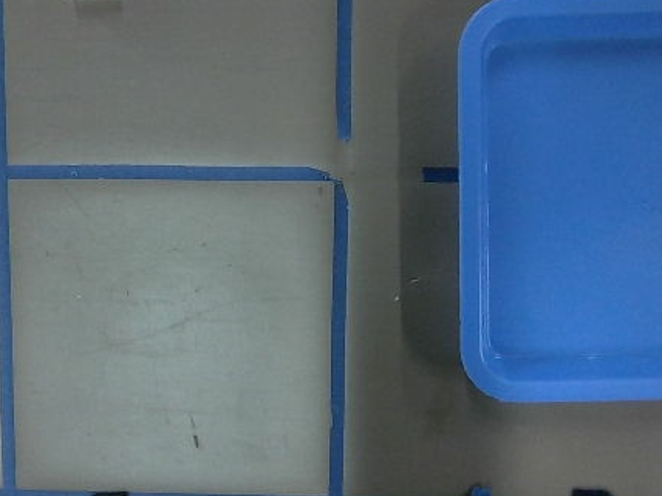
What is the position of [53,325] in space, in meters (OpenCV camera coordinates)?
(-0.201, 0.056, 0.510)

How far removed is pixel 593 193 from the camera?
499 mm

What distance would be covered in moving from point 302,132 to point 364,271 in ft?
0.350

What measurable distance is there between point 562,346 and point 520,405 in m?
0.051

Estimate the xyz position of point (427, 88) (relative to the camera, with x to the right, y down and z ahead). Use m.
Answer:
(0.066, -0.109, 0.492)

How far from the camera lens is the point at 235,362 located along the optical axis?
51.4cm

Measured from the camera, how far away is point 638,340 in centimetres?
51.2

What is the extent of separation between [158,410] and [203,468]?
0.055m

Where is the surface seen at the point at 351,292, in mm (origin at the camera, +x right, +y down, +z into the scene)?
(15, 32, 508)

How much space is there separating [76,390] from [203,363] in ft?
0.313

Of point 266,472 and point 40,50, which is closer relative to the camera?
point 40,50

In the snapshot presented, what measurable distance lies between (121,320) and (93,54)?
0.618 feet

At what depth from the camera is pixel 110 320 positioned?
20.06 inches

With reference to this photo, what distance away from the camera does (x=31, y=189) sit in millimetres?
498

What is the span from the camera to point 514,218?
1.643 feet

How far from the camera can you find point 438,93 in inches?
19.40

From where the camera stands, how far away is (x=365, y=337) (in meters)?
0.512

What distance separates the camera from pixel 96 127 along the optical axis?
1.621 feet

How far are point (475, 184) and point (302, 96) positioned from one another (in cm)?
13.4

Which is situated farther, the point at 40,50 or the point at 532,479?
the point at 532,479
